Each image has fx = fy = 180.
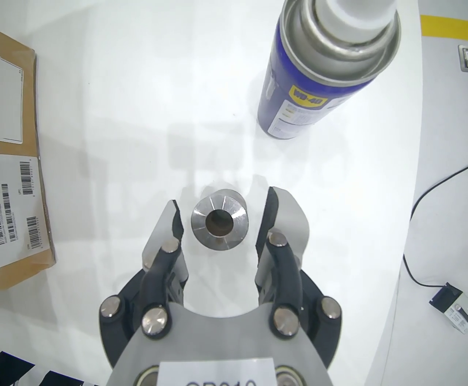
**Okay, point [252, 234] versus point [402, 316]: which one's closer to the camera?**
Point [252, 234]

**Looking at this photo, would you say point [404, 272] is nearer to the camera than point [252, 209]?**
No

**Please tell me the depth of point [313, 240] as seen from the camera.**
Roughly 51.2 cm

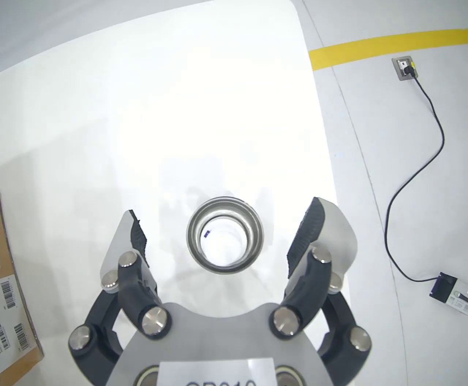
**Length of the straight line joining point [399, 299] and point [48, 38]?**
Roughly 219.3 cm

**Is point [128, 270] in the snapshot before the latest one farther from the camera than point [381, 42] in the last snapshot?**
No

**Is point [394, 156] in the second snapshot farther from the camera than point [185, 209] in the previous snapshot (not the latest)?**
Yes

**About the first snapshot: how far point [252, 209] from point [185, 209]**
Roughly 19.2 cm

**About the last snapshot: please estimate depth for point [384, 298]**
Roughly 74.2 cm

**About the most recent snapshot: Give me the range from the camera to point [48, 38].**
Roughly 82.4 cm

